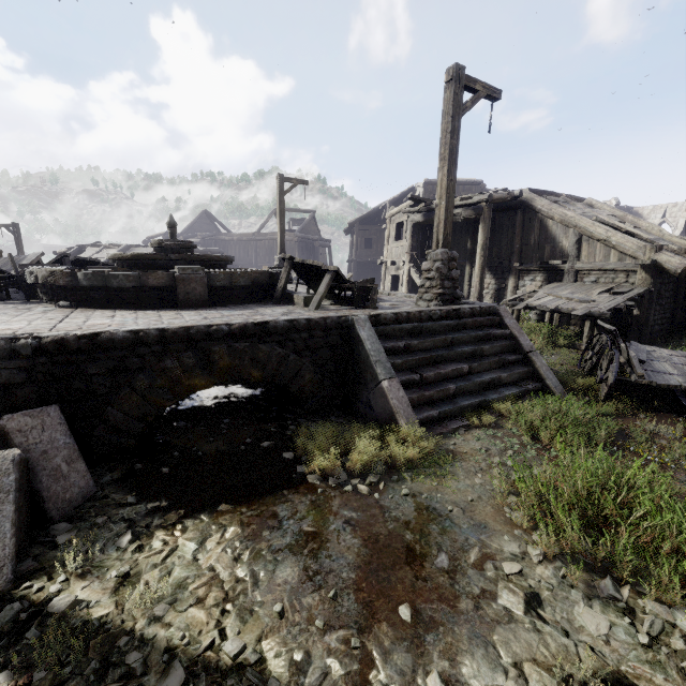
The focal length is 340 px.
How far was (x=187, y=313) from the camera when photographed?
620cm

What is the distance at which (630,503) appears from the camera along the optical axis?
123 inches

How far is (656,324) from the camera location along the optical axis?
12148 mm

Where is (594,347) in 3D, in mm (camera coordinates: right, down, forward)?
(6200, 119, 8461)

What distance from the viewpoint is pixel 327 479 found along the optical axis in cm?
396

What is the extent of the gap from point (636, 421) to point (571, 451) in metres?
2.04

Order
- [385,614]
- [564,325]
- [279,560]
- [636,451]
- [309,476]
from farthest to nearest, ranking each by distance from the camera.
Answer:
[564,325] > [636,451] > [309,476] > [279,560] > [385,614]

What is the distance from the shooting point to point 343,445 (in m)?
4.63

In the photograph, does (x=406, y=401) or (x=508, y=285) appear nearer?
(x=406, y=401)

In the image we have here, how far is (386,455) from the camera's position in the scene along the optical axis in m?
4.10

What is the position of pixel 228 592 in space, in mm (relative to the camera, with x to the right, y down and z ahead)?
(-861, 1879, 2586)

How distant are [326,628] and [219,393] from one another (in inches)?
190

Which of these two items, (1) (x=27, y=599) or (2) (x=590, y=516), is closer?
(1) (x=27, y=599)

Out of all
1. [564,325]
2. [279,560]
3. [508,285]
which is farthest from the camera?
[508,285]

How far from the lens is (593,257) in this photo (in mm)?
12797

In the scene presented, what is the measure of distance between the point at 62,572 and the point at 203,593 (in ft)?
3.81

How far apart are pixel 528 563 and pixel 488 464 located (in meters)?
1.49

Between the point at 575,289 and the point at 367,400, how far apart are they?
10.9 meters

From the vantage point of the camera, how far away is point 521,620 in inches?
95.2

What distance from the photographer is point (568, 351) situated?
391 inches

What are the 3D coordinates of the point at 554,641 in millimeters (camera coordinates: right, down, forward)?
(1408, 1985, 2281)

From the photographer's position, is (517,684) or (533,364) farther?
(533,364)

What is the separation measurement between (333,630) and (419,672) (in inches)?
22.9
